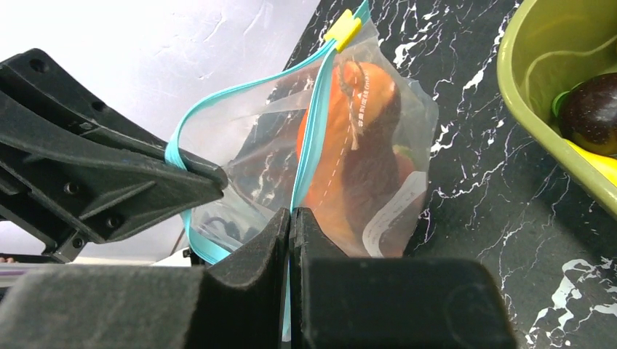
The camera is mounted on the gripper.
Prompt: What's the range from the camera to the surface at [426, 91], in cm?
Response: 42.9 centimeters

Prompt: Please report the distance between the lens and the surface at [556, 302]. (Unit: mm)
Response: 287 millimeters

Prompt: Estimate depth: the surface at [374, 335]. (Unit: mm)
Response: 29 millimeters

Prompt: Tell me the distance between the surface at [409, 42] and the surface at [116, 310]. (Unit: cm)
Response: 51.5 centimeters

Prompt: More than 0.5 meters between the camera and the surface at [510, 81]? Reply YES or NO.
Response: NO

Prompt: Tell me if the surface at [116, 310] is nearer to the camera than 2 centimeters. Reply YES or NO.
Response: NO

